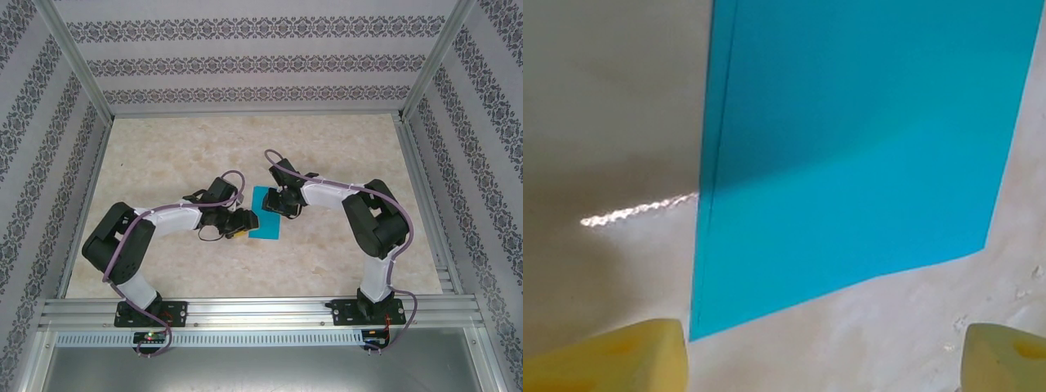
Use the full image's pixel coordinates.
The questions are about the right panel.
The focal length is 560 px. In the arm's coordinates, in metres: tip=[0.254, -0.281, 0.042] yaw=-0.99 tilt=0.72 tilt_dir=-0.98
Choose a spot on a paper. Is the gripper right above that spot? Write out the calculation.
Paper: pixel (859, 71)
Going straight down, the gripper lands at: (735, 268)
Offset right in the picture ≈ 0.033 m
Offset up in the picture ≈ 0.036 m
Picture right, in the arm's axes = (cos(yaw), sin(yaw)) = (cos(-0.99), sin(-0.99)) = (0.549, -0.836)
Picture up, in the arm's axes = (-sin(yaw), cos(yaw)) = (0.836, 0.549)
Move = offset right × picture right + offset up × picture up = 0.033 × (0.549, -0.836) + 0.036 × (0.836, 0.549) = (0.048, -0.008) m
Goal = tip + move = (0.254, -0.281) + (0.048, -0.008) = (0.302, -0.289) m
Length of the move = √(0.048² + (-0.008)²) = 0.049 m
Lined up (within 0.02 m)? 0.049 ≥ 0.02, so no
